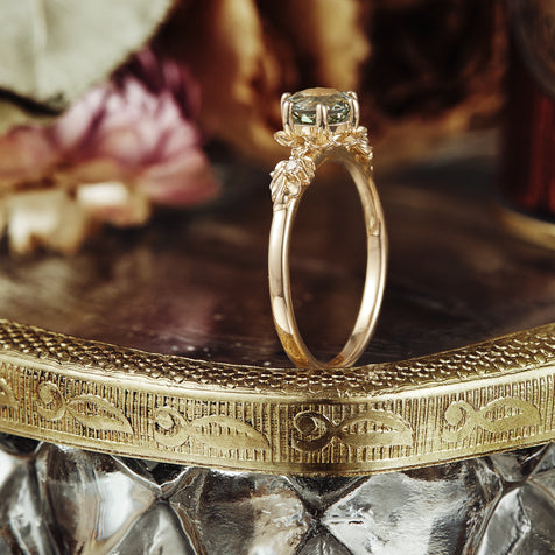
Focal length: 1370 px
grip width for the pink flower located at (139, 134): 1.9 centimetres.
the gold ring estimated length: 2.6 centimetres.
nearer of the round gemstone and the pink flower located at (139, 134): The round gemstone.
